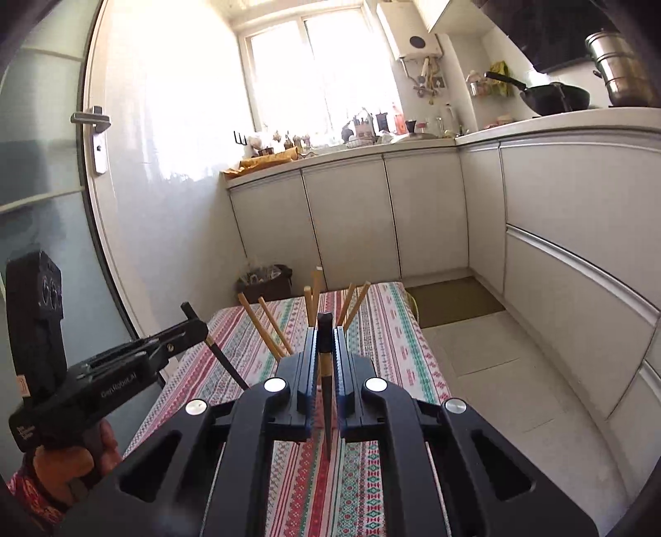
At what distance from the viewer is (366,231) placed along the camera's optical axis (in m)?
1.271

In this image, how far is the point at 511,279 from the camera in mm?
838

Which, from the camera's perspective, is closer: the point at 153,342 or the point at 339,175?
the point at 153,342

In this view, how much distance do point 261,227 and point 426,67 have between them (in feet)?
5.202

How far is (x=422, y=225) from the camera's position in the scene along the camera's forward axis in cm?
123.3

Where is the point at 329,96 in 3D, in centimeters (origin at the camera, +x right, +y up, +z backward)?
(2.4, 134.4, -160.1)

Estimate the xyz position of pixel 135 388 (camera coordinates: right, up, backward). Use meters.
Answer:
(-0.102, -0.062, -0.098)

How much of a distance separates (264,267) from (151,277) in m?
0.711

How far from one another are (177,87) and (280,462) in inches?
53.21

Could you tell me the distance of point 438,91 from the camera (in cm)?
134.7

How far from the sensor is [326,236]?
4.254 ft

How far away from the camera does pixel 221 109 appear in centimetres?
119.4

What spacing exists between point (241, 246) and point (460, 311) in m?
1.165

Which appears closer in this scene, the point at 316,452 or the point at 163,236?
the point at 316,452

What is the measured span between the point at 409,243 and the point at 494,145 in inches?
26.59

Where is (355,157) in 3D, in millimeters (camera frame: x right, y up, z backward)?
(141, 561, -1139)

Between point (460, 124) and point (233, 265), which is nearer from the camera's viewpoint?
point (233, 265)

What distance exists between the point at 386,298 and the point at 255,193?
2.951 ft

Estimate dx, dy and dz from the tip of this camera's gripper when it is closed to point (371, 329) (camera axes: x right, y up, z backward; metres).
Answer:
(0.107, -0.095, -0.458)

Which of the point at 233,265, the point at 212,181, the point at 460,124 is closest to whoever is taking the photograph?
the point at 212,181

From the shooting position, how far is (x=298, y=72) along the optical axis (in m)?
1.540

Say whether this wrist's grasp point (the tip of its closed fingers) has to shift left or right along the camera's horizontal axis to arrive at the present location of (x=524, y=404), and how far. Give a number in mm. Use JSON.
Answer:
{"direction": "right", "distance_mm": 604}

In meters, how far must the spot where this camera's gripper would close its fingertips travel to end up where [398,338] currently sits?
0.447

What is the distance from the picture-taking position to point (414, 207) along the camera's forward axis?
47.27 inches

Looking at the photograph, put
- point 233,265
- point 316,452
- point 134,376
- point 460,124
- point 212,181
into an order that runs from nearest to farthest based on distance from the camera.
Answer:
point 134,376 < point 316,452 < point 212,181 < point 233,265 < point 460,124

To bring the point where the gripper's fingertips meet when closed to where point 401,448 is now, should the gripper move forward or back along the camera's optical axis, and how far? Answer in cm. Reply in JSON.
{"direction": "back", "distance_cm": 8.0}

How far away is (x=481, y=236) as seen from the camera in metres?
1.066
